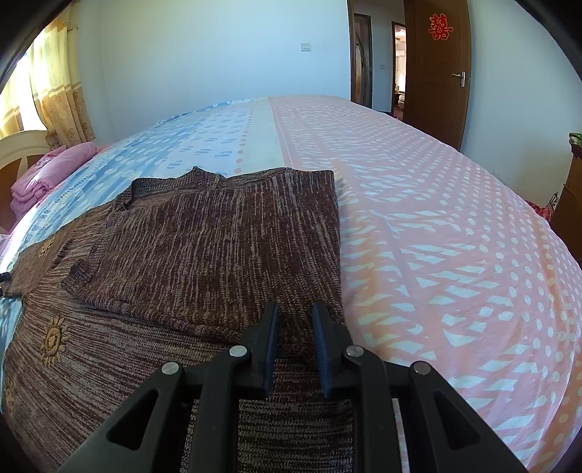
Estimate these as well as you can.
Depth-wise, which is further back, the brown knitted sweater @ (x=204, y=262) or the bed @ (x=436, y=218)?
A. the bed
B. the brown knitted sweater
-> A. the bed
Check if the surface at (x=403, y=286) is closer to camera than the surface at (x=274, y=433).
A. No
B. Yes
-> A. No
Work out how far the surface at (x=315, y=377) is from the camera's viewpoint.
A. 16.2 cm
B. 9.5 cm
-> B. 9.5 cm
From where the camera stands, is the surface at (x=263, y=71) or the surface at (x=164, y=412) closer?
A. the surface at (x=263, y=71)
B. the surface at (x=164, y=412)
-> B. the surface at (x=164, y=412)
